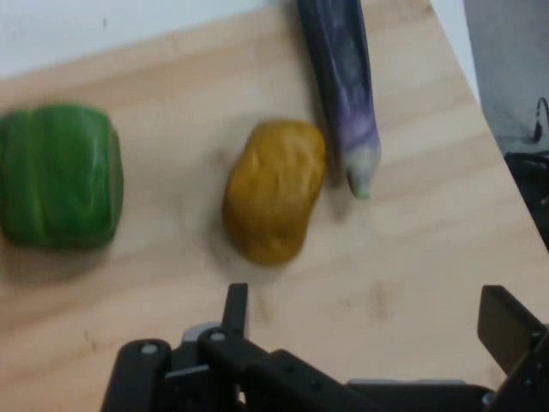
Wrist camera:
Which one is farther, camera-wise: the point at (196, 184) or the point at (105, 192)? Answer in a sentence.
Comparing the point at (105, 192) and the point at (196, 184), the more distant object is the point at (196, 184).
Need depth of the point at (74, 69) from the camera. Answer in a sentence.
From where the picture was taken, the point at (74, 69) is about 36.1 centimetres away.
I want to know how far the point at (196, 184) is from the point at (472, 68). Answer in a sentence.
Measured in 3D, the distance from the point at (196, 184) to the point at (472, 68) is 22.4 centimetres.
Tell me how far it is between the point at (118, 226) and the point at (105, 192). Answer in a sentence.
Measured in 3D, the distance from the point at (118, 226) to the point at (105, 192) is 5.3 centimetres.
Compared to the point at (35, 196), how much farther from the lens is the point at (118, 226)? Answer in a sentence.
The additional distance from the camera to the point at (118, 226), beyond the point at (35, 196), is 5.6 centimetres.
From this vantage point, how far off is the point at (18, 348)? Answer in a sentence.
The range from the camera to the point at (18, 348) is 31.8 centimetres.
How far off is the point at (472, 68) from whoever took this picture? Answer in a sentence.
The distance between the lens and the point at (472, 68) is 39.4 centimetres.
